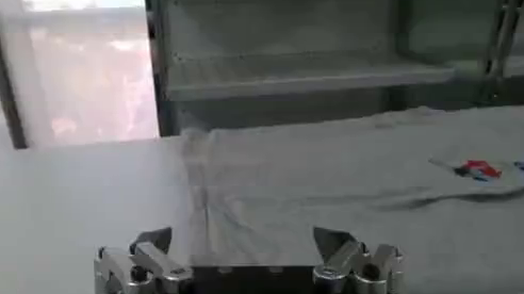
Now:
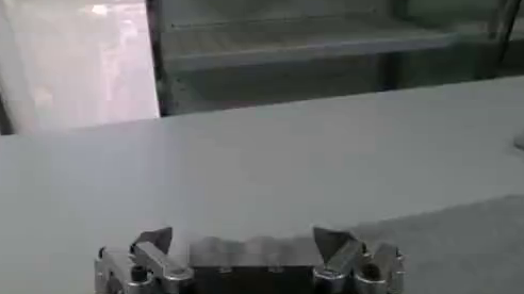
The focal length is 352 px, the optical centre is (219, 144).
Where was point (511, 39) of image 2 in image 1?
[506, 76]
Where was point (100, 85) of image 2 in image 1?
[113, 114]
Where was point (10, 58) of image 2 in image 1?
[31, 86]
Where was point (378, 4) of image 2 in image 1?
[380, 41]
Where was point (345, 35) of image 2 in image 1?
[343, 70]
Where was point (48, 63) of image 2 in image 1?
[66, 92]
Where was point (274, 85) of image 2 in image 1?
[278, 117]
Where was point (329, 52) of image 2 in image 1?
[326, 85]
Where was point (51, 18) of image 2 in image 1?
[71, 51]
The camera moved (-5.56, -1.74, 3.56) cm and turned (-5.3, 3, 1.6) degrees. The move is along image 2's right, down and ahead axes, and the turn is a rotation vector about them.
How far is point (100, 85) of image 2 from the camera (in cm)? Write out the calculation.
In image 1: (113, 114)
Lens distortion: small
With the camera's turn undone = (113, 114) rotated by (5.3, -3, -1.6) degrees = (90, 83)
Shift in x = 90 − 100 = -10 px
Pixels from centre = 90 − 219 = -129 px
Depth = (focal length × move right − pixels from centre × move ahead) ÷ shift = (352 × (-5.56) − (-129) × 3.56) ÷ (-10) = (-1957.12 − (-459.24)) ÷ (-10) = -1497.88 ÷ (-10) = 149.8 cm
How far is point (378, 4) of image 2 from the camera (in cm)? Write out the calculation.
In image 1: (380, 41)
Lens distortion: small
With the camera's turn undone = (380, 41) rotated by (5.3, -3, -1.6) degrees = (360, 3)
Shift in x = 360 − 378 = -18 px
Pixels from centre = 360 − 219 = 141 px
Depth = (focal length × move right − pixels from centre × move ahead) ÷ shift = (352 × (-5.56) − 141 × 3.56) ÷ (-18) = (-1957.12 − 501.96) ÷ (-18) = -2459.08 ÷ (-18) = 136.6 cm
